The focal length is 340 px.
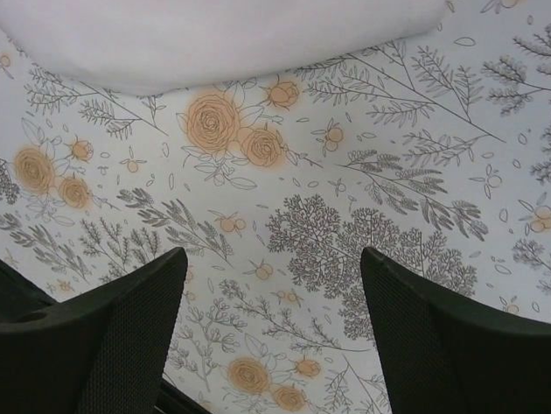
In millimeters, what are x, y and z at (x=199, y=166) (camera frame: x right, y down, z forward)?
(-57, -30, 261)

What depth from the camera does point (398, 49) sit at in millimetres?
212

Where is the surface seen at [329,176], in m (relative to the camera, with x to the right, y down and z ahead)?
(0.038, -0.021, 0.242)

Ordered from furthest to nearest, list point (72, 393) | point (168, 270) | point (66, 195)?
point (66, 195) → point (168, 270) → point (72, 393)

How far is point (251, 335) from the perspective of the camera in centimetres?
29.3

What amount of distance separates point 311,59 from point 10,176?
280mm

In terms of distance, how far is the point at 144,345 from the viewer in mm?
102

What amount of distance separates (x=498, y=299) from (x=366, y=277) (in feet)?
0.524

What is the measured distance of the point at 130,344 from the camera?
9.2cm

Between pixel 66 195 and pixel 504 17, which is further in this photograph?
pixel 66 195

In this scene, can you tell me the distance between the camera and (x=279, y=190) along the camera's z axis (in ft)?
0.830

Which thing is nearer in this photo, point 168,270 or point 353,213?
point 168,270

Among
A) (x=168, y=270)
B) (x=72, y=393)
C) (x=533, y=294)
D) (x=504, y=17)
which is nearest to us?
(x=72, y=393)

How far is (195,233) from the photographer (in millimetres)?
278

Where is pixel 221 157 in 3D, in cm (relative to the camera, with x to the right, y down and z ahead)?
(-4.0, -3.7, 25.6)

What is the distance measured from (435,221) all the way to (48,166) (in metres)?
0.313

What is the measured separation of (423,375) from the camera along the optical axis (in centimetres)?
8.5

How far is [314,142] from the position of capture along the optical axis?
238 millimetres

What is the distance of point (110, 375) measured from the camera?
0.267 feet

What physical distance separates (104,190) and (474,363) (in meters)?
0.289

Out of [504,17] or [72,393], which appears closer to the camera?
[72,393]

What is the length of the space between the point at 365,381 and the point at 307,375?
4.8cm

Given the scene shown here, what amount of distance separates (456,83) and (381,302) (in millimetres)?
161
